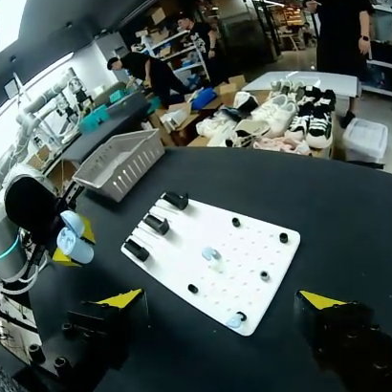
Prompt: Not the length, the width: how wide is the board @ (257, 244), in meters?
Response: 0.159 meters.

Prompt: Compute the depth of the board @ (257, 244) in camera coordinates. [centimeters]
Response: 28.5 centimeters.

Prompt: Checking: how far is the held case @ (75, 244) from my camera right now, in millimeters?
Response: 164 millimeters.

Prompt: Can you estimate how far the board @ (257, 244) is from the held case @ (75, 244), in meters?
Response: 0.232 meters.

